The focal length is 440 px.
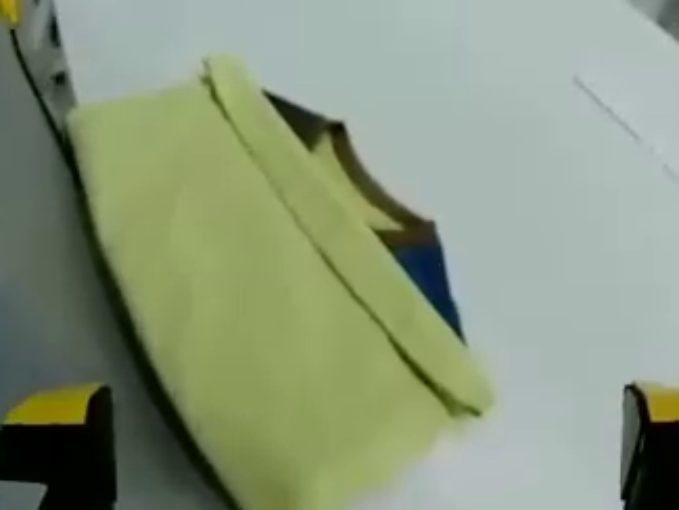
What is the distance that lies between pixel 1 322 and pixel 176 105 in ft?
0.777

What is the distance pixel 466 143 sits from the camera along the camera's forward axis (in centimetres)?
40.4

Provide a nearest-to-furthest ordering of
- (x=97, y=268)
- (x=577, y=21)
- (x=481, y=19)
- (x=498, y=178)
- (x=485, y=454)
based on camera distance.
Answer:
(x=485, y=454) → (x=97, y=268) → (x=498, y=178) → (x=481, y=19) → (x=577, y=21)

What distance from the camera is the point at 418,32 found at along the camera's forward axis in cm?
50.3

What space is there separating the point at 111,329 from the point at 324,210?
0.174 m

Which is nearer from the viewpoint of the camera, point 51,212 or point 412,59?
point 51,212

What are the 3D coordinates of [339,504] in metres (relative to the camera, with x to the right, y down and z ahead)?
(-0.002, 0.143, 0.224)

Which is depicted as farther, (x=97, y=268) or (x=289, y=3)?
(x=289, y=3)

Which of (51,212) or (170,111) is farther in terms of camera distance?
(170,111)

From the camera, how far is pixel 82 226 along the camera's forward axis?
0.961 feet

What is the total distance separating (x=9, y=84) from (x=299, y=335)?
40.6 cm

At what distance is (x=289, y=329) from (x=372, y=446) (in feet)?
0.292

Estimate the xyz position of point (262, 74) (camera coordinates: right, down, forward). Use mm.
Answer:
(-79, -177, 410)

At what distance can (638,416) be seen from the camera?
0.267 ft

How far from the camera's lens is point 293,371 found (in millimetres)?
262

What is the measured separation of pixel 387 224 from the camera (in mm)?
336

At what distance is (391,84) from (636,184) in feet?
0.999

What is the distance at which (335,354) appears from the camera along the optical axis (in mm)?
273

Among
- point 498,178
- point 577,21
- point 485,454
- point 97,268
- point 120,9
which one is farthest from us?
point 577,21

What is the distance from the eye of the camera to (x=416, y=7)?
54.2 cm

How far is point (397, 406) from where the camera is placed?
26.1 cm

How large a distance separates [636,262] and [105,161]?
482 mm

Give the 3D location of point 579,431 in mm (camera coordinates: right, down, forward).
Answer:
(169, 133, 269)
